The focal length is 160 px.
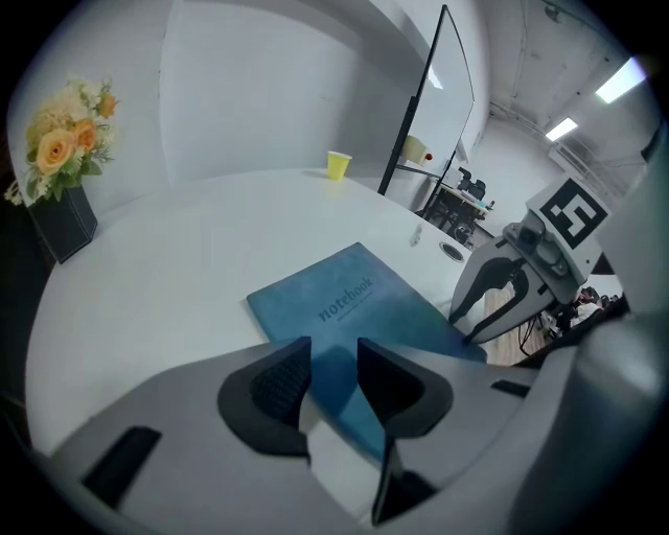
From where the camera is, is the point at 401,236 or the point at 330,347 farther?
the point at 401,236

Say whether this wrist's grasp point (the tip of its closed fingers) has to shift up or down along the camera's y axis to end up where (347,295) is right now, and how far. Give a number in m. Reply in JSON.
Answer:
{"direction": "up", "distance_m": 0.022}

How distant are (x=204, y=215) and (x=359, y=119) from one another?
0.912m

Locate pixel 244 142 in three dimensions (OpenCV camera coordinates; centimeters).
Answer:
(-31.9, -43.1, 43.2)

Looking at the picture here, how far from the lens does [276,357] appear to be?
0.246 feet

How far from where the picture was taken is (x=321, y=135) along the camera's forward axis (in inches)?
24.33

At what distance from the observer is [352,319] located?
13.5 cm

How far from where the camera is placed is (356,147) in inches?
31.80

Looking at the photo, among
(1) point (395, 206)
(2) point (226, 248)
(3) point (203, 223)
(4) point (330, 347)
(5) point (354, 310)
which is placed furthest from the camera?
(1) point (395, 206)

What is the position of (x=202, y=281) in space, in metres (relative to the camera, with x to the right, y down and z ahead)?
(-0.134, 0.018, 0.132)

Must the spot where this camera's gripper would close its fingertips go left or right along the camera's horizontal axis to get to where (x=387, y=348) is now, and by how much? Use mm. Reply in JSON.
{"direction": "right", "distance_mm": 26}

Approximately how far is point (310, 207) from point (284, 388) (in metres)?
0.276

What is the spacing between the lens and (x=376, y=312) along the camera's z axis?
14.4 centimetres

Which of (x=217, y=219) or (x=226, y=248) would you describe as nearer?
(x=226, y=248)

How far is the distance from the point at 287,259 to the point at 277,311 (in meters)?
0.072

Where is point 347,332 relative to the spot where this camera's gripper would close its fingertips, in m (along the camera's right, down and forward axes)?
(0.003, 0.005, 0.015)

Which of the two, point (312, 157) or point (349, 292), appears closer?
point (349, 292)

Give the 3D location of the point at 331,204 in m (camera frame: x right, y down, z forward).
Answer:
(-0.004, -0.123, 0.315)

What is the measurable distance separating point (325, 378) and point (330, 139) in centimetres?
90.3

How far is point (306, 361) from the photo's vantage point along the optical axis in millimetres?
100

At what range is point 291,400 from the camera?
0.258 feet

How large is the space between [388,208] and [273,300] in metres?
0.354

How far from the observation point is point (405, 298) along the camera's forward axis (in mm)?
164

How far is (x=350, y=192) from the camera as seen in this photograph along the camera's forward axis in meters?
0.396

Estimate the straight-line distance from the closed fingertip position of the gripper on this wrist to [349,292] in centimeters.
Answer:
5.2

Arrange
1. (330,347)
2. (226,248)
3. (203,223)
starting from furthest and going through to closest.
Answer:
1. (203,223)
2. (226,248)
3. (330,347)

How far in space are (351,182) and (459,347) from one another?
50.0 cm
